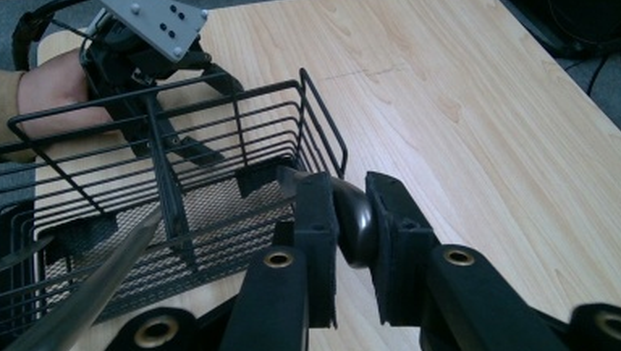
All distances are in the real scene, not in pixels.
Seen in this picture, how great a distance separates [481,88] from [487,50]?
0.233ft

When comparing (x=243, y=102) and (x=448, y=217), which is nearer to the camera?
(x=448, y=217)

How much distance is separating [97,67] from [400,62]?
1.036ft

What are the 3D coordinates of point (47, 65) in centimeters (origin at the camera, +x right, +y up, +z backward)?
(-21.8, 9.1, -29.4)

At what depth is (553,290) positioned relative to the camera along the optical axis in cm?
29.7

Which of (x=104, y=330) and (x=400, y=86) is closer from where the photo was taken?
(x=104, y=330)

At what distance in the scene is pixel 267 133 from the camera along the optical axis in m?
0.359

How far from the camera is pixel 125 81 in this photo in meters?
0.271

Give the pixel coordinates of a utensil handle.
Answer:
(354, 220)

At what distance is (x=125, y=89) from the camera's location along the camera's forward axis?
274 mm

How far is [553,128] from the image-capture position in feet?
1.271

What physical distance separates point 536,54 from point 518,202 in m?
0.234

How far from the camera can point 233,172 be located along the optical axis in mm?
293

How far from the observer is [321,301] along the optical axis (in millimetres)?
75

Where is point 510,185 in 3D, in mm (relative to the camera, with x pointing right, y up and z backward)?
(200, -10, -346)

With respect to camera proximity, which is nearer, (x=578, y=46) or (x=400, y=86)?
(x=400, y=86)

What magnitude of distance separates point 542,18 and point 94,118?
1.773m

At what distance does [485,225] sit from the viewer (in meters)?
0.323
